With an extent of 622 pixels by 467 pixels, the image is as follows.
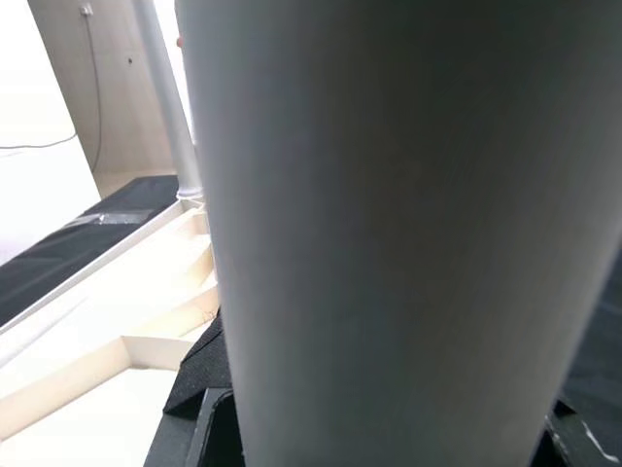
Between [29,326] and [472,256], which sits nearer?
[472,256]

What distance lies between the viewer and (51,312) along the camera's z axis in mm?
363

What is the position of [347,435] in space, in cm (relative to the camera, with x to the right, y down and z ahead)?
(0.5, 3.1, 5.8)

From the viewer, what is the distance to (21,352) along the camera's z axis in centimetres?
32.0

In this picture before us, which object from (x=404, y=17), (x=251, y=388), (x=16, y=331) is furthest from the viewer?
(x=16, y=331)

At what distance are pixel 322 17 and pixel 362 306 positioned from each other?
32 mm

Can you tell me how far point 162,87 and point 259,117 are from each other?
55.9 centimetres

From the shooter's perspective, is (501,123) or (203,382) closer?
(501,123)

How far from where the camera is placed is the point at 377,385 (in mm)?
53

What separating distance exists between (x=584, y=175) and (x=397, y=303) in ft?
0.082

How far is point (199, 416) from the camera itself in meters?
0.063

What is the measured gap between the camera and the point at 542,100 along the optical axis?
0.039 meters

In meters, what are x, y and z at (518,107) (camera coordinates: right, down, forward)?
(0.021, -0.012, 0.039)

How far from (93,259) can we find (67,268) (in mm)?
31

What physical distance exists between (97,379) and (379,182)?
0.360 metres

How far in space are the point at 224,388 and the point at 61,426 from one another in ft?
0.991

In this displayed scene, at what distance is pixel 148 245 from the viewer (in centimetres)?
47.3

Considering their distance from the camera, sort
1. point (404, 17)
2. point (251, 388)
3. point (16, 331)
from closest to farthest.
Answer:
point (404, 17)
point (251, 388)
point (16, 331)

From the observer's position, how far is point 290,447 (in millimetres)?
61

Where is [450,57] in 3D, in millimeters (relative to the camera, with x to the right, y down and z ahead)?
(13, -16, 38)

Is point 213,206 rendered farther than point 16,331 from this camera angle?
No

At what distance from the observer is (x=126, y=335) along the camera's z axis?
0.334m

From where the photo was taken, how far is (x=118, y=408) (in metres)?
0.301
